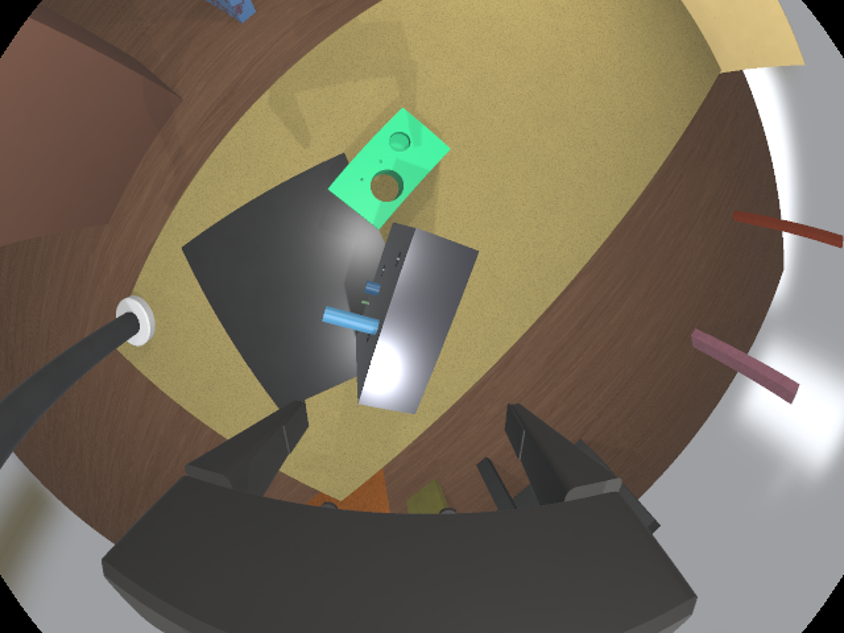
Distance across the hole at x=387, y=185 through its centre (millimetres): 44
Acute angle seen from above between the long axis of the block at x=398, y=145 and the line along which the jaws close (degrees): 49
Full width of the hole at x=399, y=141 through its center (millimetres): 29
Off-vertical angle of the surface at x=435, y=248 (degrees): 90
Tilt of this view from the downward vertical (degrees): 22
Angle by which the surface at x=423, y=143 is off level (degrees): 0
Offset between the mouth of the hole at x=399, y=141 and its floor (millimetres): 11
